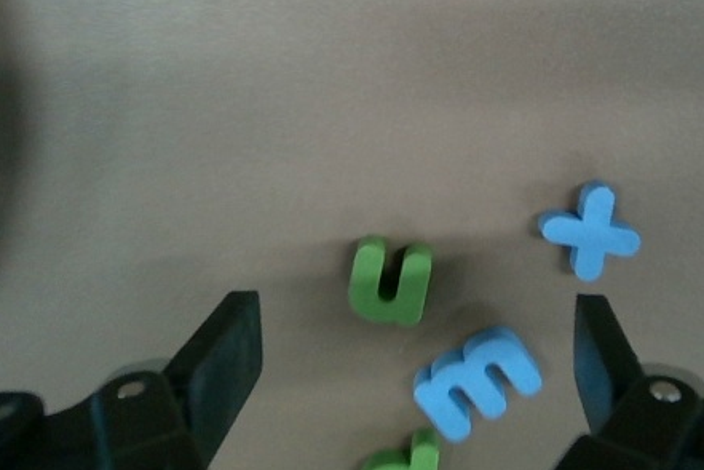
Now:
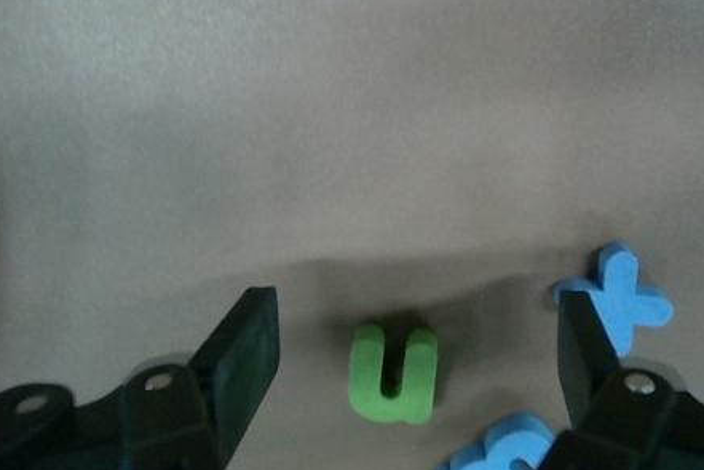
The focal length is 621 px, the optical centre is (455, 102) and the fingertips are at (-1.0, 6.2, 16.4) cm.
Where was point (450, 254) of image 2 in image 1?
[447, 193]
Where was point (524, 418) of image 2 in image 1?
[502, 329]
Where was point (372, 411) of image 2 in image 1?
[369, 312]
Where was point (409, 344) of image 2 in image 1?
[407, 255]
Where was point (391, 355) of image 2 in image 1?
[390, 263]
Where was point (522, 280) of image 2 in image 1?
[511, 209]
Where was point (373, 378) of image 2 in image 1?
[372, 283]
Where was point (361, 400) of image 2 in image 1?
[359, 302]
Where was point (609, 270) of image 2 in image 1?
[588, 203]
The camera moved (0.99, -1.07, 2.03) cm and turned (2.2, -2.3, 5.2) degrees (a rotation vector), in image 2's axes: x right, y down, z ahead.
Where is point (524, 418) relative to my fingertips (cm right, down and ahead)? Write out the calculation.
In image 1: (502, 329)
Lens distortion: small
Corrected for the turn = (502, 329) rotated by (-2.2, 2.3, -5.2) degrees = (550, 351)
Shift in y = 351 - 418 = -67 px
Pixels from centre = 351 - 102 = 249 px
Depth = (focal length * move down - pixels from centre * move ahead) / shift = (621 * (-1.07) - 249 * 2.03) / (-67) = (-664.47 - 505.47) / (-67) = -1169.94 / (-67) = 17.5 cm
Right of the camera = (x - centre x) * depth / focal length = (524 - 455) * 17.5 / 621 = 1.9 cm
Down from the camera = (y - centre y) * depth / focal length = (418 - 102) * 17.5 / 621 = 8.9 cm
Offset = (right, down, depth) - fingertips = (1.9, 8.9, 17.5) - (-1.0, 6.2, 16.4) = (2.9, 2.7, 1.1) cm
Would closing now pinch that exact spot? no
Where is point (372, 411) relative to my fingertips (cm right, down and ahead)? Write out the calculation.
In image 1: (369, 312)
Lens distortion: small
Corrected for the turn = (369, 312) rotated by (-2.2, 2.3, -5.2) degrees = (414, 344)
Shift in y = 344 - 411 = -67 px
Pixels from centre = 344 - 102 = 242 px
Depth = (focal length * move down - pixels from centre * move ahead) / shift = (621 * (-1.07) - 242 * 2.03) / (-67) = (-664.47 - 491.26) / (-67) = -1155.73 / (-67) = 17.2 cm
Right of the camera = (x - centre x) * depth / focal length = (372 - 455) * 17.2 / 621 = -2.3 cm
Down from the camera = (y - centre y) * depth / focal length = (411 - 102) * 17.2 / 621 = 8.6 cm
Offset = (right, down, depth) - fingertips = (-2.3, 8.6, 17.2) - (-1.0, 6.2, 16.4) = (-1.3, 2.4, 0.8) cm
Would closing now pinch that exact spot? no
